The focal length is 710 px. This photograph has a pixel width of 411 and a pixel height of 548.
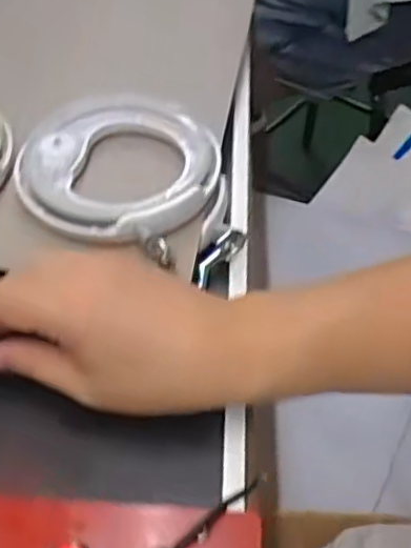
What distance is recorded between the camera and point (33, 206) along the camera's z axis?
17.43 inches

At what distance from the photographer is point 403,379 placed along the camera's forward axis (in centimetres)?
38.1

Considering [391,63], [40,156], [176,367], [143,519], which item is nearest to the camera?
[143,519]

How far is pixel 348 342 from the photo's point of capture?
0.36 meters

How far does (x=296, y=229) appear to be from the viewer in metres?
0.97

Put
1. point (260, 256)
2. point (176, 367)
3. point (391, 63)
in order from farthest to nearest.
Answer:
point (391, 63) → point (260, 256) → point (176, 367)

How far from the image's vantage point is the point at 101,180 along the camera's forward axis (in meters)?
0.51

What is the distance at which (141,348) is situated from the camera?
34.2 cm

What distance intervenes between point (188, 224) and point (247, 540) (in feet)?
0.66

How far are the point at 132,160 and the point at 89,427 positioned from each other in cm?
20.3

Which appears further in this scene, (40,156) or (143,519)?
(40,156)

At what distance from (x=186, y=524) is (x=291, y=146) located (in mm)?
1310

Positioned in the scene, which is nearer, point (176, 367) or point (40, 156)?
point (176, 367)

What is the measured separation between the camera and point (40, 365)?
368 mm

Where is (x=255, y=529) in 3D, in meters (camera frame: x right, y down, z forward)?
(0.022, 0.112, 0.307)

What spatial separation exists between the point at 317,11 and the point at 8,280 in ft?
2.58

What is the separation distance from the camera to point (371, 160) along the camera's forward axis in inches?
39.22

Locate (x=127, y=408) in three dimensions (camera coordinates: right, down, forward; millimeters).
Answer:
(-40, 70, 359)

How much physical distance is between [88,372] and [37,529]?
79mm

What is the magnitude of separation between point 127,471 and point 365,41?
0.84 meters

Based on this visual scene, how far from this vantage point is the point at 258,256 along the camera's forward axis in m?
0.97

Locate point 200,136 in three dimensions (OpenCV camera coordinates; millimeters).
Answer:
(-5, -93, 486)

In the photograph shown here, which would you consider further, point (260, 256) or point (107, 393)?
point (260, 256)
